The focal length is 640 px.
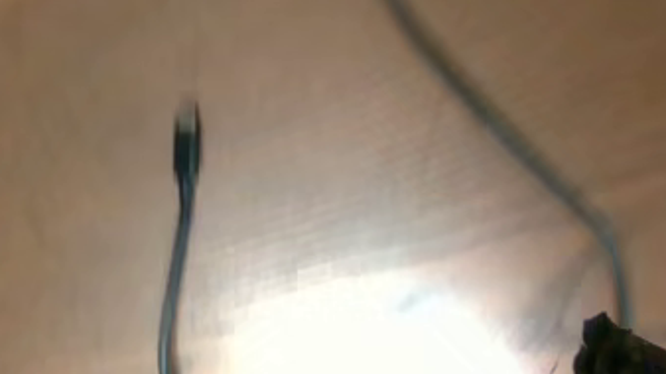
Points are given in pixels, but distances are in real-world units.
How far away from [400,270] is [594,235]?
3.08 inches

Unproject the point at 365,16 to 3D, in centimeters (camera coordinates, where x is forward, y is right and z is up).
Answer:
(26.1, 1.2, 6.9)

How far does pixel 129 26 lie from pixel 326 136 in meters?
0.096

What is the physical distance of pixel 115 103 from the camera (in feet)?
0.879

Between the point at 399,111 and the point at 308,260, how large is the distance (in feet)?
0.246

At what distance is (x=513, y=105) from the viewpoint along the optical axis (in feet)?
0.882

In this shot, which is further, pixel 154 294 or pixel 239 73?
pixel 154 294

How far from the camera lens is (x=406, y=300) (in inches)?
11.29

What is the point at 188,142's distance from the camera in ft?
0.890

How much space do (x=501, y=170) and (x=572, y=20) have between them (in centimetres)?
6.3

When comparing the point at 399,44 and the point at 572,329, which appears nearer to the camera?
the point at 399,44

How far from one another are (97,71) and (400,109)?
0.130 meters

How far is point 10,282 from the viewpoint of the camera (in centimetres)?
28.6

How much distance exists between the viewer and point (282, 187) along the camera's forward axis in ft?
0.906

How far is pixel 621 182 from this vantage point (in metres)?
0.275

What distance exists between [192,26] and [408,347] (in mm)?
168

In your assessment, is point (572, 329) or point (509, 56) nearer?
point (509, 56)

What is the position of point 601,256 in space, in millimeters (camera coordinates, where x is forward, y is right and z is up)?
(282, 108, -28)

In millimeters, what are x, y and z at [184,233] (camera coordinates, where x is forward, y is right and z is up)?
(281, -67, -21)

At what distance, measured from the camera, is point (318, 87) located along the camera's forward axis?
0.876 ft

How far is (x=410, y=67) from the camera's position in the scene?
0.265m
